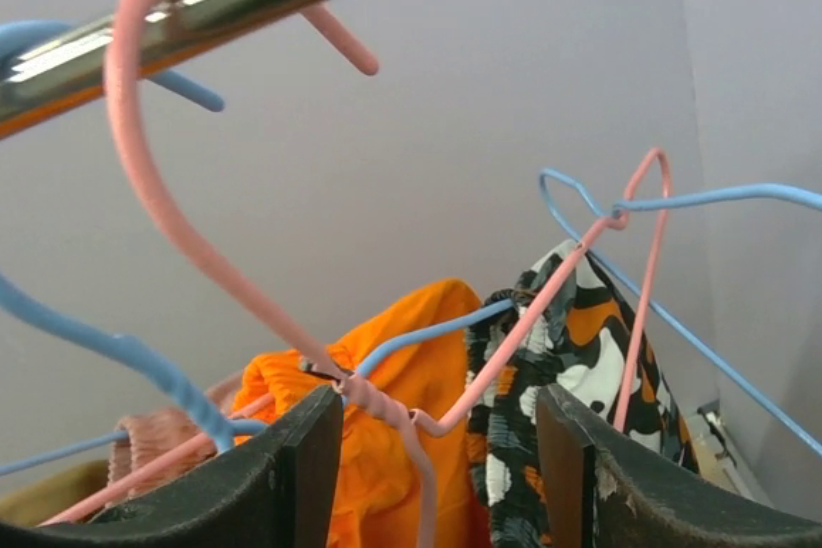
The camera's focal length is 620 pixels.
The left/right gap between the gripper fingers and the clothes rail measures 57 millimetres left.
The left/right gap between the gripper fingers and the orange cloth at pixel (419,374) measures 10 millimetres left.
The approach-axis offset between the TCP and the orange cloth is 74 millimetres.
